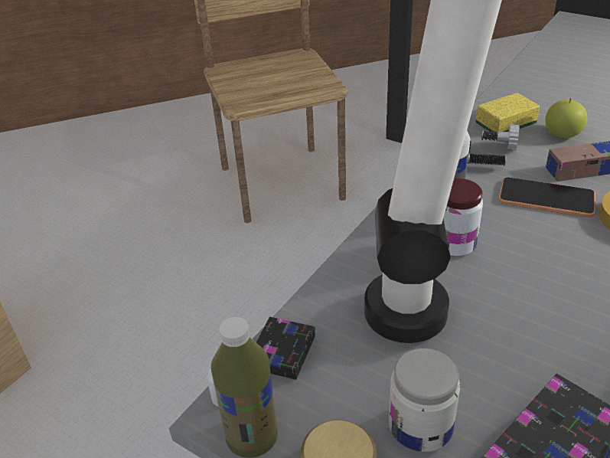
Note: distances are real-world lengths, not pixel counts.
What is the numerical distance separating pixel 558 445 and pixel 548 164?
613 millimetres

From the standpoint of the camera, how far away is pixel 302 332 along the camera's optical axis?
2.937 feet

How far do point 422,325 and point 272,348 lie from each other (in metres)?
0.20

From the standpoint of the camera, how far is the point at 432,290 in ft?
3.04

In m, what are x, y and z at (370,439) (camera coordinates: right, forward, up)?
(0.073, 0.746, -0.237)

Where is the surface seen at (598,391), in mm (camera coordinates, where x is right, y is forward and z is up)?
(365, 823, -202)

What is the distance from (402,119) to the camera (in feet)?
9.17

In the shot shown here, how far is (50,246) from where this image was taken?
2.42 meters

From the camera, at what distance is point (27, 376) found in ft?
6.41

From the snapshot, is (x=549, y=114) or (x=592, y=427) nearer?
(x=592, y=427)

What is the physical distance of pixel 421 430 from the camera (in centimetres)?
73.8

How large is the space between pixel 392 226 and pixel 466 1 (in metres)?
0.28

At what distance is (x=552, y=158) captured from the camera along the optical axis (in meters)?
1.18

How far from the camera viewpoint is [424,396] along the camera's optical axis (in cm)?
70.8

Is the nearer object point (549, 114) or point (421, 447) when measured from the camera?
point (421, 447)

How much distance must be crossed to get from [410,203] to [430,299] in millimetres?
179

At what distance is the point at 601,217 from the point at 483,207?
0.613 feet

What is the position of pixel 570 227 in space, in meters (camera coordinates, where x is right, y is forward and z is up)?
(0.430, 1.073, 0.002)

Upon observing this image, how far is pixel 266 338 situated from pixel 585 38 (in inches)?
48.13

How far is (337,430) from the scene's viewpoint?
0.76 metres

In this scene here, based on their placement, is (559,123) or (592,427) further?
(559,123)
